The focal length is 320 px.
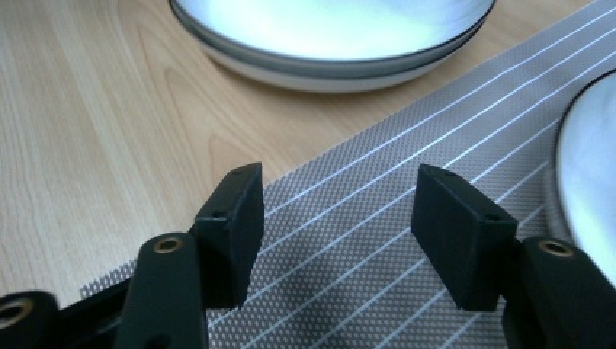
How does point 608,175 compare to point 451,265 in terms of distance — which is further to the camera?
point 608,175

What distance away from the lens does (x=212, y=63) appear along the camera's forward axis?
0.184m

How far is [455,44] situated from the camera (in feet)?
0.454

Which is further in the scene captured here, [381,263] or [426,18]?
[426,18]

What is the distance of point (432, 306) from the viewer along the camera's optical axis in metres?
0.114

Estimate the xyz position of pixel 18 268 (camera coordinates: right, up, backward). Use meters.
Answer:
(-0.111, -0.036, -0.121)

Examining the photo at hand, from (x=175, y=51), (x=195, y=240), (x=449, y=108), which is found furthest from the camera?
(x=175, y=51)

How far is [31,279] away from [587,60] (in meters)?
0.302

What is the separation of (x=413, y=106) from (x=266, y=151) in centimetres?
8.1

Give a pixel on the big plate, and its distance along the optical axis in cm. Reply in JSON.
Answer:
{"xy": [327, 44], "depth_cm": 17.4}

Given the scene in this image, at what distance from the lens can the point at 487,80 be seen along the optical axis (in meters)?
0.178

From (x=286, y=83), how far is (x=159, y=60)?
0.092 metres

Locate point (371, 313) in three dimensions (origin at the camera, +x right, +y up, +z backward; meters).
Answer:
(0.023, -0.050, -0.113)

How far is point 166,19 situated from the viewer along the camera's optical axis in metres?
0.206

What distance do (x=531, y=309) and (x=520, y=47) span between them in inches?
7.56

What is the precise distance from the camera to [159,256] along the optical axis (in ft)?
0.204

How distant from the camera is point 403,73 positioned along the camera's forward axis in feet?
0.451

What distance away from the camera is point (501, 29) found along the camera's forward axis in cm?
20.5
